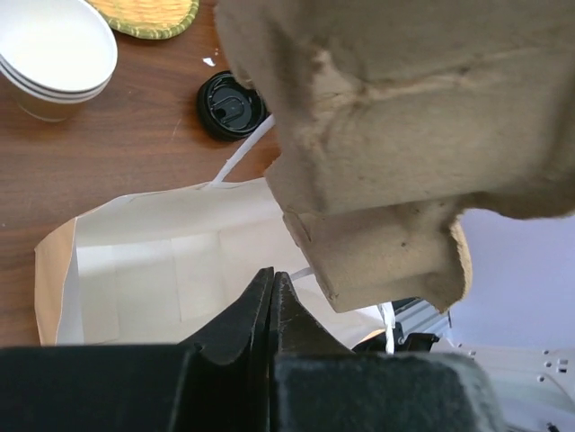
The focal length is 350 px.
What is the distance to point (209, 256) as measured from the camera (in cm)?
43.1

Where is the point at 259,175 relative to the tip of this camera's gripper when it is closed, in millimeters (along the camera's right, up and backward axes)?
(-44, 91, -388)

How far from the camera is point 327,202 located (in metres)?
0.065

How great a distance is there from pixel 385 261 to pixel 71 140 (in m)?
0.397

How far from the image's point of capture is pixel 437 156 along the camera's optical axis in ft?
0.199

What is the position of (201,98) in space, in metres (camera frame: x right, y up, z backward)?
(-0.118, 0.155, -0.449)

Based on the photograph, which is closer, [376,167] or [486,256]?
[376,167]

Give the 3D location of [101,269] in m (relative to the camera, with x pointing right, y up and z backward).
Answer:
(-0.203, -0.053, -0.367)

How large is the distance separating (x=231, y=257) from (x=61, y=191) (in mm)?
199

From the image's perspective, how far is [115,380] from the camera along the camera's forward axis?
0.104 feet

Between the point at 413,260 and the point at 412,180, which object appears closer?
the point at 412,180

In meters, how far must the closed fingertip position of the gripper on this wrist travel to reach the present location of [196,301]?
0.306

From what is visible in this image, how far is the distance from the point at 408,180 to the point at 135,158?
16.68 inches

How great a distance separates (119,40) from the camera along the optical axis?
42.7 cm

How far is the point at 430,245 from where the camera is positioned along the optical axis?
0.110 m

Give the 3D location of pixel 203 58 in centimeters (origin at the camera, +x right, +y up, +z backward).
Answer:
(-12.9, 23.0, -49.8)

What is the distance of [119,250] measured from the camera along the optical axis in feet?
1.245

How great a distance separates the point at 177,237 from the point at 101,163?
0.396 ft

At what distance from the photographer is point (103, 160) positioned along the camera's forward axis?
1.317 ft

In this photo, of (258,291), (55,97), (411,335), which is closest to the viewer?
(258,291)

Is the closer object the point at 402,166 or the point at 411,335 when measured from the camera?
the point at 402,166

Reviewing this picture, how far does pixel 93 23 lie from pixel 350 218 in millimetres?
313

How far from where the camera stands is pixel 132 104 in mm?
428

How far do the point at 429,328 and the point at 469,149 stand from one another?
2.643 ft

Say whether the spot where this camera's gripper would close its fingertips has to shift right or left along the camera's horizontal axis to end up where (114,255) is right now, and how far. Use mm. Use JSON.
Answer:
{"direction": "left", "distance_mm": 185}

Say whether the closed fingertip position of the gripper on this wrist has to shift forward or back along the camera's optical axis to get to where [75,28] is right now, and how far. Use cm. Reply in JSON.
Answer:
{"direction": "forward", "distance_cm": 14.3}

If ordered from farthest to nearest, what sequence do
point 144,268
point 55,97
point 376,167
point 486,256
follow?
point 486,256 > point 144,268 > point 55,97 > point 376,167
